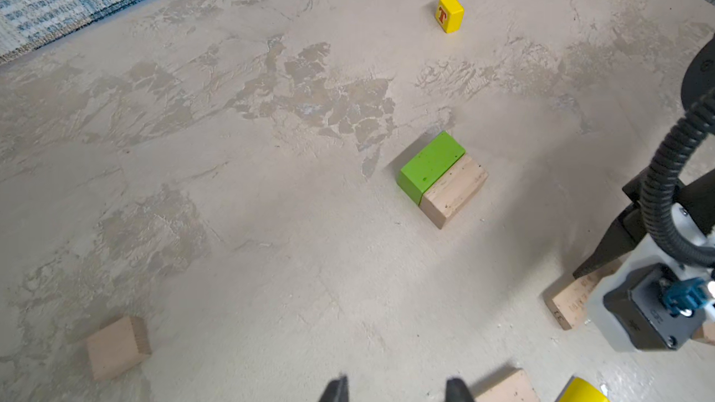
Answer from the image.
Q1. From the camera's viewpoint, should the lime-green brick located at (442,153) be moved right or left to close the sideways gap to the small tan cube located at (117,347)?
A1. left

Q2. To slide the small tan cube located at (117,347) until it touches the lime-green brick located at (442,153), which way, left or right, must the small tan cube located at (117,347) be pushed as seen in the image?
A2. right

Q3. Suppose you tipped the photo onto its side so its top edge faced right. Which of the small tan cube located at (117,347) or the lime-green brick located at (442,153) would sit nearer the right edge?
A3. the lime-green brick

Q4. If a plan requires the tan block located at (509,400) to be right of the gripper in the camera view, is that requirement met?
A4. yes

